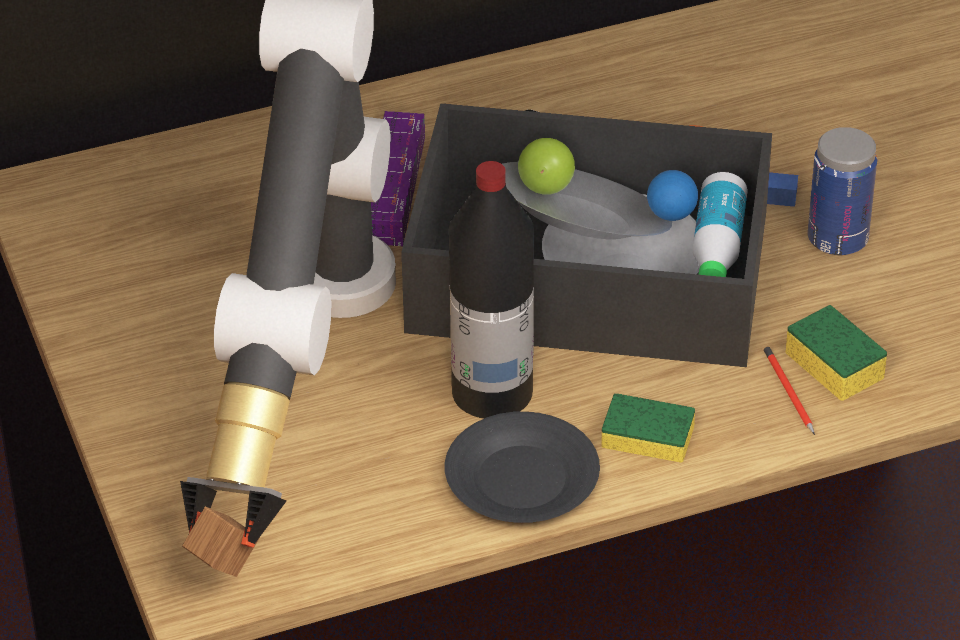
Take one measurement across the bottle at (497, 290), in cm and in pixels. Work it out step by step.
Actual span ≈ 8.6 cm
Edge pixels: (450, 290), (533, 290)
Span in pixels = 533 - 450 = 83 px
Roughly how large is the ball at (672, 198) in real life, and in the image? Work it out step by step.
Actual span ≈ 5.5 cm
Edge pixels: (672, 170), (672, 220)
Span in pixels = 220 - 170 = 50 px
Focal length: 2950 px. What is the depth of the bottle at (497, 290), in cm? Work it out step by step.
Distance = focal length × actual span / span in pixels = 2950 × 8.6 / 83 = 305.7 cm
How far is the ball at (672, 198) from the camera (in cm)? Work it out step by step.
Distance = focal length × actual span / span in pixels = 2950 × 5.5 / 50 = 324.5 cm
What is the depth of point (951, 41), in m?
3.652
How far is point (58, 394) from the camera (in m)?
3.218
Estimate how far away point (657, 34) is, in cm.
366.7
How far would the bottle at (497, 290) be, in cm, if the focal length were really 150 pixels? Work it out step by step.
Distance = focal length × actual span / span in pixels = 150 × 8.6 / 83 = 15.5 cm
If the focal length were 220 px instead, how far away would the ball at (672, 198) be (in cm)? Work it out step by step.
Distance = focal length × actual span / span in pixels = 220 × 5.5 / 50 = 24.2 cm
